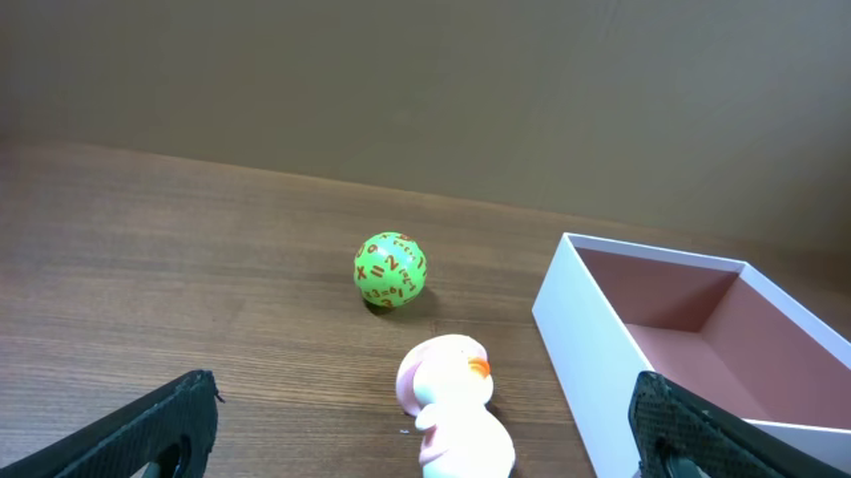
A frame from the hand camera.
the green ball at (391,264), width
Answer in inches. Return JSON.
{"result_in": 2.3}
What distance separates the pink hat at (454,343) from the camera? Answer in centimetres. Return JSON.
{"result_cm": 29.4}
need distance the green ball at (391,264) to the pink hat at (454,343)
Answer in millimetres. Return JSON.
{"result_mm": 90}
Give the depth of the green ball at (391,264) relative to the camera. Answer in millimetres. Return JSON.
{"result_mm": 352}
